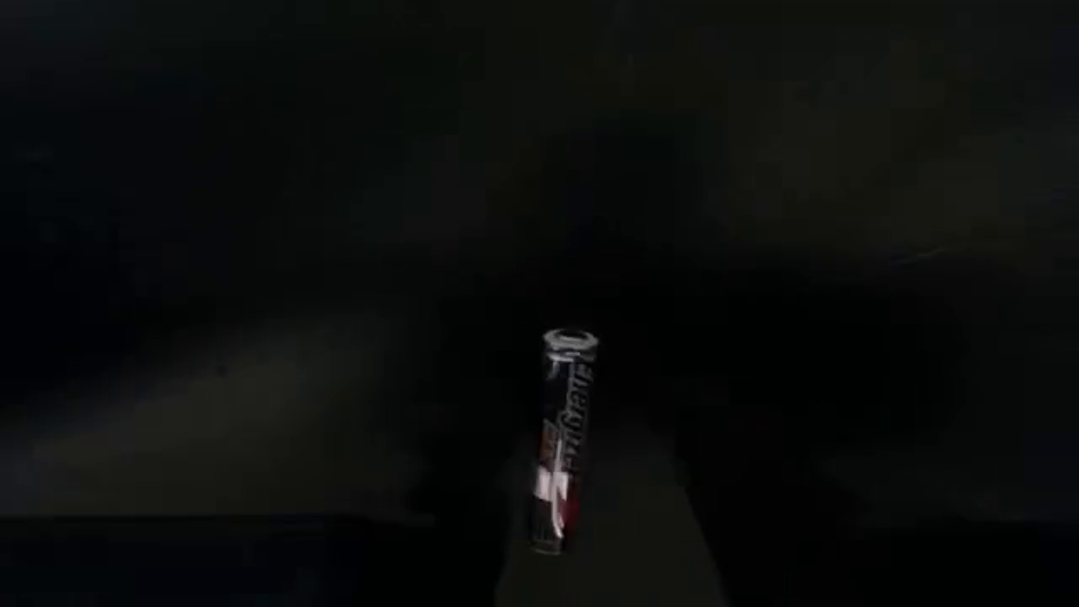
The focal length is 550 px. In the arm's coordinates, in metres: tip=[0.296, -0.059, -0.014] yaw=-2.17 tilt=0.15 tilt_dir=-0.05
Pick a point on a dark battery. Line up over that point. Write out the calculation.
Dark battery: at (570, 464)
Spot straight below the gripper: (593, 403)
Gap right in the picture ~ -0.004 m
Gap up in the picture ~ -0.006 m
Picture right, in the arm's axes = (cos(yaw), sin(yaw)) = (cos(-2.17), sin(-2.17)) = (-0.564, -0.826)
Picture up, in the arm's axes = (-sin(yaw), cos(yaw)) = (0.826, -0.564)
Move = gap right * picture right + gap up * picture up = -0.004 * (-0.564, -0.826) + (-0.006) * (0.826, -0.564) = (-0.003, 0.007) m
New position = tip + move = (0.296, -0.059) + (-0.003, 0.007) = (0.293, -0.052) m
Length of the move = sqrt((-0.003)**2 + 0.007**2) = 0.008 m
Lined up before moving (within 0.02 m)? 0.008 < 0.02, so yes
